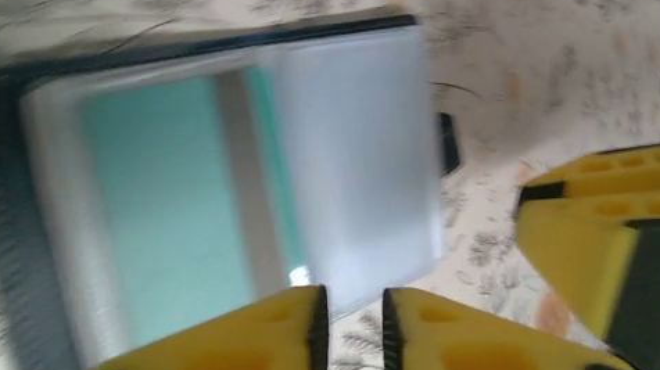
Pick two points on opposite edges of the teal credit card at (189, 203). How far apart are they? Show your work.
Real size ~ 5.5 cm
Endpoints: (106, 222), (289, 181)
Apparent size = sqrt((289 - 106)**2 + (222 - 181)**2) = 188 px
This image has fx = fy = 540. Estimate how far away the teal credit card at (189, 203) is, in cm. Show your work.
Distance from the camera = focal length * real size / apparent size = 540 * 5.5 / 188 = 15.8 cm
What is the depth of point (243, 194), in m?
0.161
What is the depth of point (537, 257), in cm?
16.7
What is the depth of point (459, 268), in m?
0.247
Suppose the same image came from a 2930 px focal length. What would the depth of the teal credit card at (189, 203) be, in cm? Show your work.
Distance from the camera = focal length * real size / apparent size = 2930 * 5.5 / 188 = 85.7 cm
